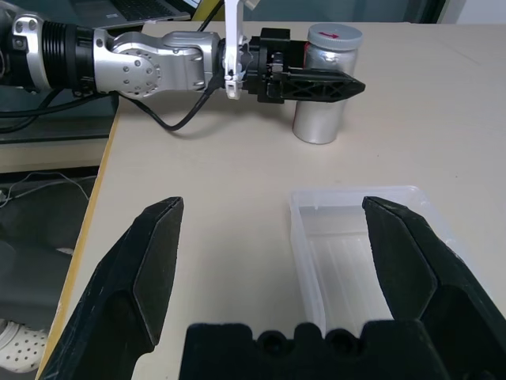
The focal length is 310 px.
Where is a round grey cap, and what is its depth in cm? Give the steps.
Pixel: (330, 36)
Edge pixels: (307, 36), (362, 36)
Size in the image = 362 - 307 = 55 px
Actual size ≈ 5.1 cm
Depth = focal length × actual size / size in the image = 310 × 5.1 / 55 = 28.7 cm
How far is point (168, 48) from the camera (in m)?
0.30
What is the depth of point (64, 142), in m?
1.48
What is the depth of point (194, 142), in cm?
35.3
